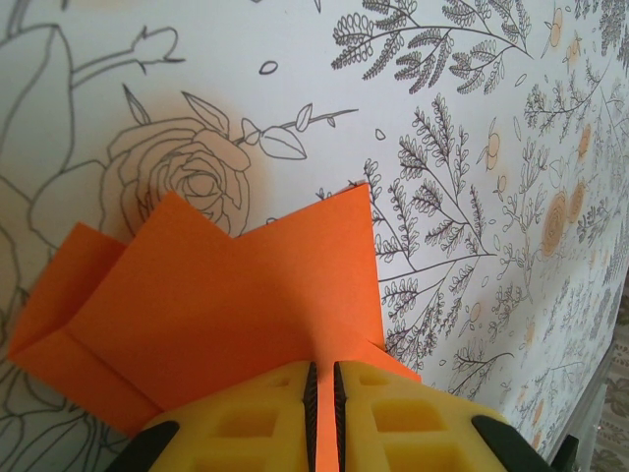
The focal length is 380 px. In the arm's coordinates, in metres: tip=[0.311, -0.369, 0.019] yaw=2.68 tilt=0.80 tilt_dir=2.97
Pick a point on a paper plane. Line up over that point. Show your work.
Paper plane: at (246, 305)
Going straight down, the gripper lands at: (313, 369)
Offset right in the picture ≈ -0.019 m
Offset up in the picture ≈ 0.025 m
Picture right, in the arm's axes = (cos(yaw), sin(yaw)) = (cos(2.68), sin(2.68)) = (-0.895, 0.445)
Picture up, in the arm's axes = (-sin(yaw), cos(yaw)) = (-0.445, -0.895)
Move = offset right × picture right + offset up × picture up = -0.019 × (-0.895, 0.445) + 0.025 × (-0.445, -0.895) = (0.006, -0.031) m
New position = tip + move = (0.311, -0.369) + (0.006, -0.031) = (0.317, -0.400) m
Distance to move = √(0.006² + (-0.031)²) = 0.032 m
Lined up to begin with (within 0.02 m)? 0.032 ≥ 0.02, so no
